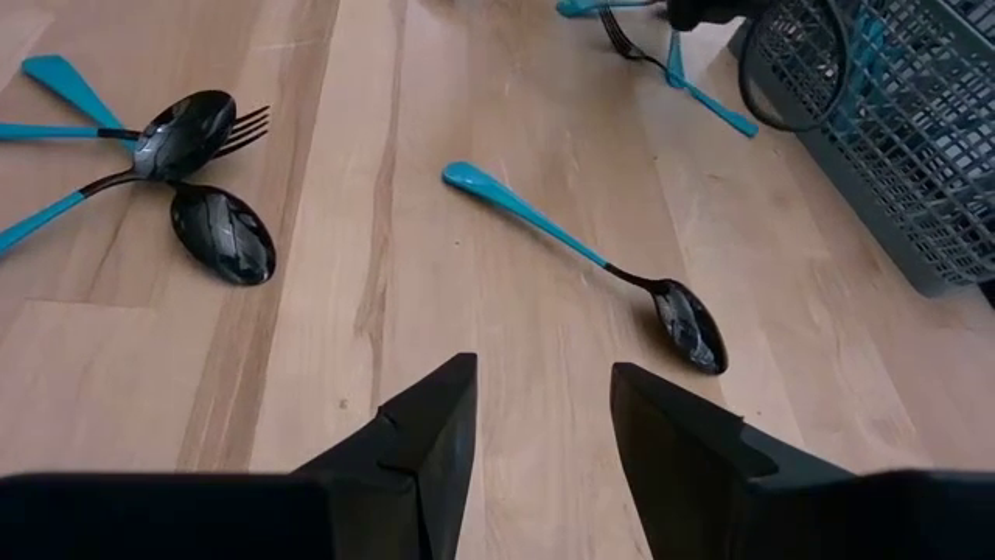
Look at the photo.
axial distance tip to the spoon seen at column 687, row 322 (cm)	15.8
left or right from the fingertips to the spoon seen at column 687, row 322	right
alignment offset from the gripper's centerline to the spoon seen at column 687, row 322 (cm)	9.3 to the right, 6.4 down
